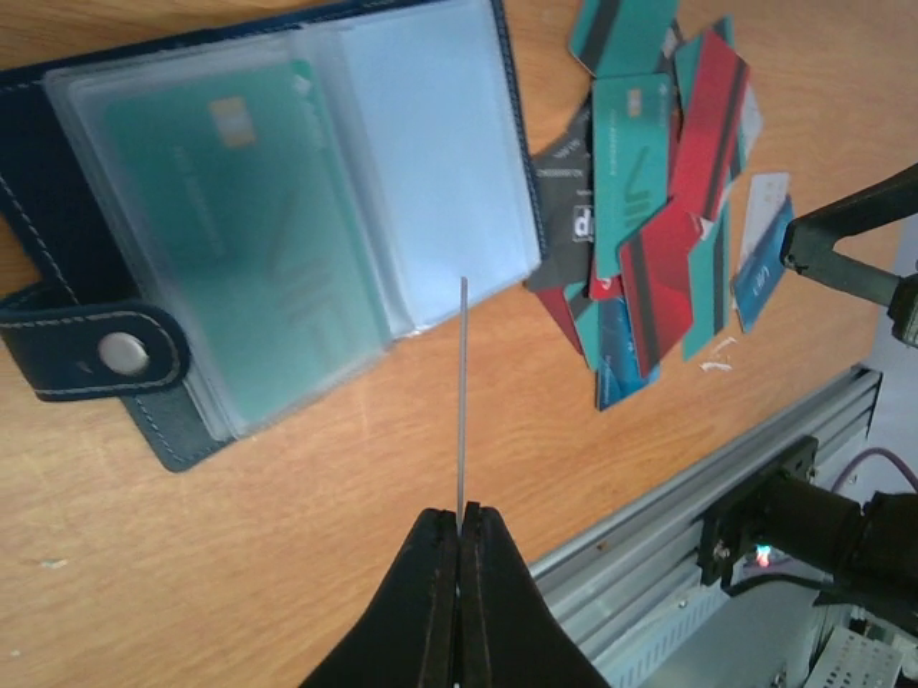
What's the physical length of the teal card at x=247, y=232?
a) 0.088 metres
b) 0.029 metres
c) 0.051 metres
a
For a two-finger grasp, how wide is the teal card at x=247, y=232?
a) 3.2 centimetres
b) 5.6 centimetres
b
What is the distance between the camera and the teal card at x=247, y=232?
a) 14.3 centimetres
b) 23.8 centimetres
a
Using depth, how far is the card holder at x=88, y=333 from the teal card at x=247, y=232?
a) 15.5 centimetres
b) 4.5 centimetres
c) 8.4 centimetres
b
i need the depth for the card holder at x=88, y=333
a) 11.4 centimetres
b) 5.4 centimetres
a
